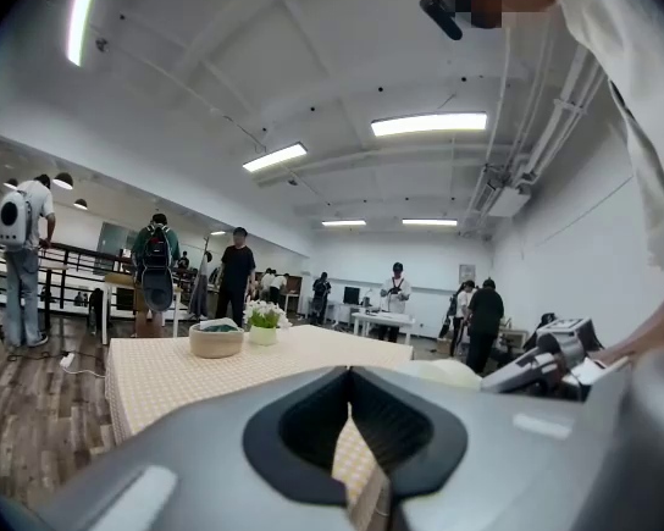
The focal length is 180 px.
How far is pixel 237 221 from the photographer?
3.862m

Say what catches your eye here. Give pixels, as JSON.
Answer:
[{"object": "plate", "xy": [451, 370]}]

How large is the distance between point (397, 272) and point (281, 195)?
3.533m

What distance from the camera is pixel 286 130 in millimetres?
2753

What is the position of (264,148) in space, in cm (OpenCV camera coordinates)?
(-101.5, -174.1, 243.7)

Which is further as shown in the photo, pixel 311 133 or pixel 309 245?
pixel 309 245

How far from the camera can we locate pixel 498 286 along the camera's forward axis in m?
3.557

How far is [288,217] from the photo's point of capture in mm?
5242

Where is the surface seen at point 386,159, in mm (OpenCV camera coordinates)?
(914, -1853, 2886)

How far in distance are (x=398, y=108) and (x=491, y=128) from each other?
4.568ft

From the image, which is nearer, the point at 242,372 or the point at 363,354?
the point at 242,372

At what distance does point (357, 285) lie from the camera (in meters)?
5.460

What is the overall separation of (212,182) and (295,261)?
352.3 centimetres

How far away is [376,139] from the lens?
267.6 cm

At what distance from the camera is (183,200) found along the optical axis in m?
2.778

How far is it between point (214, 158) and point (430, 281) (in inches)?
232.63

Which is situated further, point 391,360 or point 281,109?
point 281,109

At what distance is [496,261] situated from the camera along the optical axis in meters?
3.866
